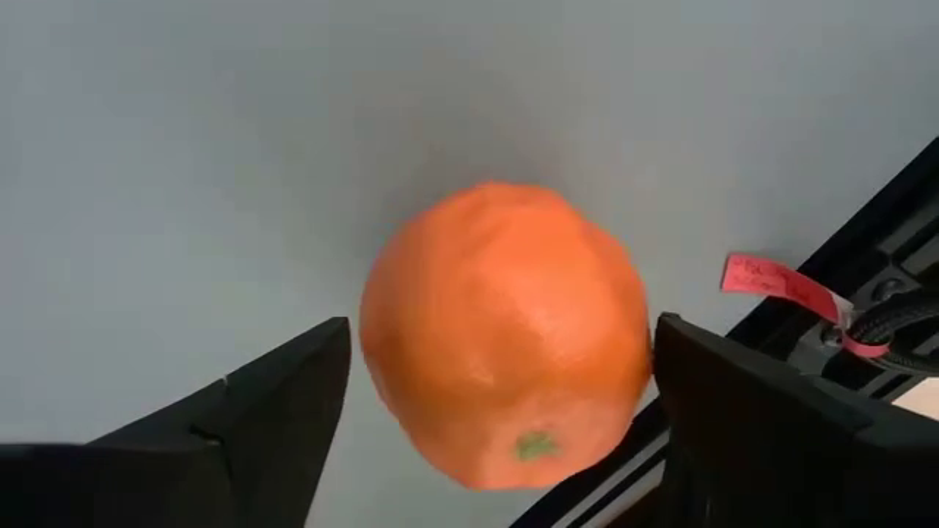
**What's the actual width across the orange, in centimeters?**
5.8

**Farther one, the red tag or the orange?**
red tag

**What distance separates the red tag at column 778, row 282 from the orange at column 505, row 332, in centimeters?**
12.6

